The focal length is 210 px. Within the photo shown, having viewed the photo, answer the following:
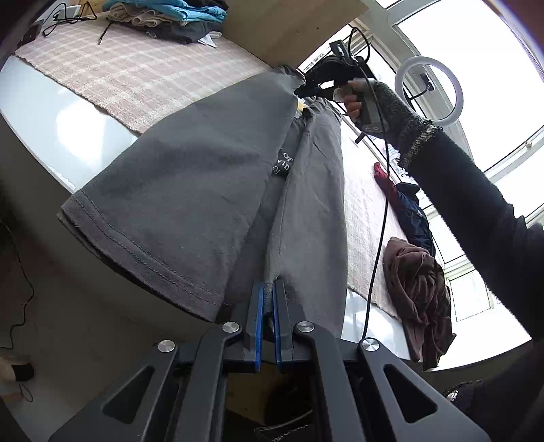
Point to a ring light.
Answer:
[429,90]

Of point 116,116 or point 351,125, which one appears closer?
point 116,116

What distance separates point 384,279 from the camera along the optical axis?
308 mm

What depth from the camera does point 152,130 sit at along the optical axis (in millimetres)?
138

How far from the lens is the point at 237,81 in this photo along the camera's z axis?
11.82 inches

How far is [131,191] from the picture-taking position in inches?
4.41

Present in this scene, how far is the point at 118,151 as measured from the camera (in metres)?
0.13

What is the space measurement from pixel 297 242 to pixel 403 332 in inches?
11.88

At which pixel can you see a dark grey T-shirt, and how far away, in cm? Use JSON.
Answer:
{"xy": [190, 190], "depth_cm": 14.5}

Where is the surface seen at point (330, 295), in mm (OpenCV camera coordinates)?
(57, 60, 181)

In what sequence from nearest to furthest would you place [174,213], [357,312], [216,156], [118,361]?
1. [118,361]
2. [174,213]
3. [216,156]
4. [357,312]

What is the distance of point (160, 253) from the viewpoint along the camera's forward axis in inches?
4.44

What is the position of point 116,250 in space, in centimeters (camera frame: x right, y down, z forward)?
(-8.7, 1.1, 9.6)

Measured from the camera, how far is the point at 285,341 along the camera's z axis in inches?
2.84

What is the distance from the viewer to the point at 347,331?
19.9cm

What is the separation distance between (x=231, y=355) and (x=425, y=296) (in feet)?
1.34

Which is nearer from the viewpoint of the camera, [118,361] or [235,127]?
[118,361]

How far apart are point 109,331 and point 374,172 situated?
0.70 metres

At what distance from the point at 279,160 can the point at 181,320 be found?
0.20m
